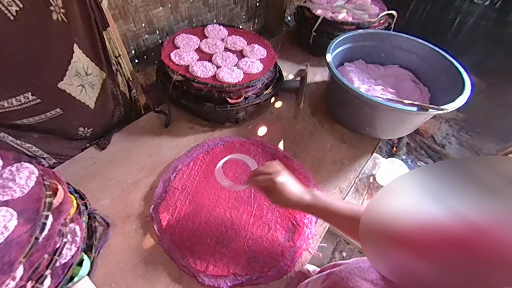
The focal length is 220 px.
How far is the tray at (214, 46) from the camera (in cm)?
74.0
